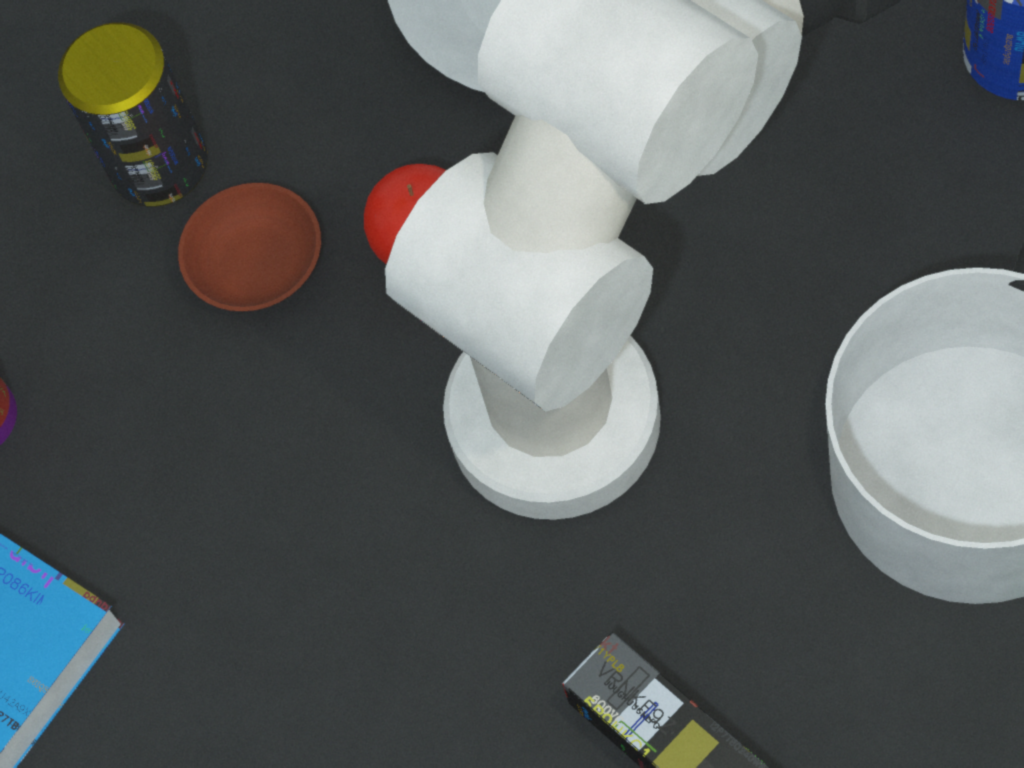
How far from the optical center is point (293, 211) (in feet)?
4.963

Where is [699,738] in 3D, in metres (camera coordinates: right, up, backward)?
(0.103, -0.195, -1.310)

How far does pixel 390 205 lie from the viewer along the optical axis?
1450 millimetres

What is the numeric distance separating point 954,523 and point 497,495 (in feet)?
0.875

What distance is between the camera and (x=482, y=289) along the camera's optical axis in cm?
123.0

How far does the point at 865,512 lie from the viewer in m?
1.318

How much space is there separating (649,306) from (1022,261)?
23.9 centimetres

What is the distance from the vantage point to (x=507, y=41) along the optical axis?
1192mm

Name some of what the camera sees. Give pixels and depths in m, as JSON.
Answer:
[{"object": "bowl", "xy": [249, 247], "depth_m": 1.517}]

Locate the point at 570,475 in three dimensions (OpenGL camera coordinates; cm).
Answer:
(3.4, -5.3, -139.0)

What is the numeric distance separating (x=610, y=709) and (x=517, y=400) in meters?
0.180

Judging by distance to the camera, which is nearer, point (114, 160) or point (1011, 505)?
point (1011, 505)

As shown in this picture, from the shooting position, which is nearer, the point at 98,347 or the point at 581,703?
the point at 581,703

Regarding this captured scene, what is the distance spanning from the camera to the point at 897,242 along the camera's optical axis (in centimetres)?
146.8

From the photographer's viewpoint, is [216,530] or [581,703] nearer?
[581,703]

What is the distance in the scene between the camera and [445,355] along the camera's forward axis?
147.2cm

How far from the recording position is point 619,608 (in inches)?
54.68

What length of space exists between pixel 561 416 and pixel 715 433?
123 mm
